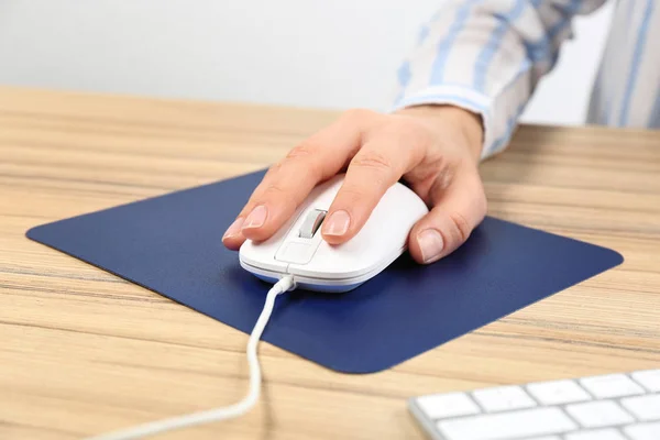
the blue mouse pad real-world length: 25.7 cm
3D dist the keyboard key at (558, 392) to the white computer mouse at (342, 257): 11.6 cm
farther one between the keyboard key at (558, 392) and the white computer mouse: the white computer mouse
